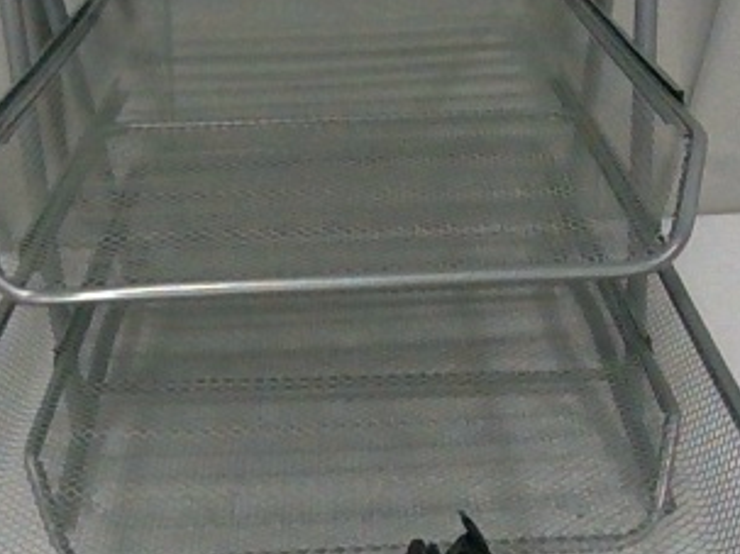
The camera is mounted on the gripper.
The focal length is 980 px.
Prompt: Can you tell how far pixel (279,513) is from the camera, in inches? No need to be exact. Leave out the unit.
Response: 18

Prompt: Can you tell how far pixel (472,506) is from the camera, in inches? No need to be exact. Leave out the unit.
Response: 18

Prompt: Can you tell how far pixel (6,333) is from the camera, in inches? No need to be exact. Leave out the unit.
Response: 15

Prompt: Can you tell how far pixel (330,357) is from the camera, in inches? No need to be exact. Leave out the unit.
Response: 22

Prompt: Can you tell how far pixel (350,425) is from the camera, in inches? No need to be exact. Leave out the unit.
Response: 20

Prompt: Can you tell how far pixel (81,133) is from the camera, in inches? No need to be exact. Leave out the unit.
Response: 20

